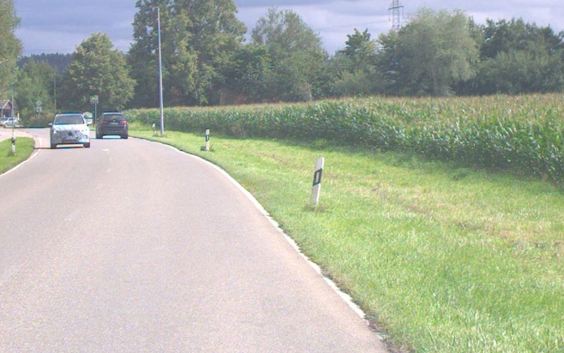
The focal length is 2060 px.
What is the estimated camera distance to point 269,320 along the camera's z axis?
51.1ft

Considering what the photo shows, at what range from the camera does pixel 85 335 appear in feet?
47.6

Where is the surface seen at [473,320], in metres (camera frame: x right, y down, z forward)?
(1.40, 1.04, 15.16)

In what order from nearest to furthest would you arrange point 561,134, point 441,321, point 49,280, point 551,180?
1. point 441,321
2. point 49,280
3. point 551,180
4. point 561,134

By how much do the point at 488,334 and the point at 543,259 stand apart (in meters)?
9.79

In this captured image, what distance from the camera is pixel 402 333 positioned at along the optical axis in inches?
572

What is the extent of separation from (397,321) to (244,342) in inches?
67.8

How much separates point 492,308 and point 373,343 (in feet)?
8.29

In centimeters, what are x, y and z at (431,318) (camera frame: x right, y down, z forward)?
(110, 105, 1537)

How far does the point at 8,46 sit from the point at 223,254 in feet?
175

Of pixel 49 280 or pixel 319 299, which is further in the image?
pixel 49 280

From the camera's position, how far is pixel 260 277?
19.6m

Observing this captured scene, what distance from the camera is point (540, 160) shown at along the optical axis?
164 feet

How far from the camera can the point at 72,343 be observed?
14.0 metres

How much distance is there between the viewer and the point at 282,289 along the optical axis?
1844 centimetres

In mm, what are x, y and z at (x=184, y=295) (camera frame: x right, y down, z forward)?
(-841, 1013, 17746)

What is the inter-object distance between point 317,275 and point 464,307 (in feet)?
12.7

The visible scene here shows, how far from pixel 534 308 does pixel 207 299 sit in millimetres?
2713

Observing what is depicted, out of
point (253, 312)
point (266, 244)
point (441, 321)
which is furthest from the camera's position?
point (266, 244)

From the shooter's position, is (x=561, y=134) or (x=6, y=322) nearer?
(x=6, y=322)

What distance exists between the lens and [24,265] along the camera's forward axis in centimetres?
2137

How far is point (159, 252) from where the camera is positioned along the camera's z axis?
23.6 meters

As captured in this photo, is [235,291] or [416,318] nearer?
[416,318]
